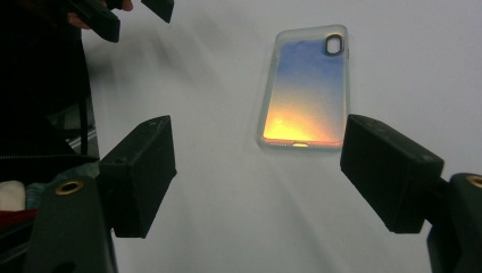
How wide must the gripper open to fit around the iridescent pink-blue phone case at pixel (307, 92)?
Answer:
approx. 7.6 centimeters
Find the depth of the iridescent pink-blue phone case at pixel (307, 92).
Answer:
approx. 22.9 centimeters
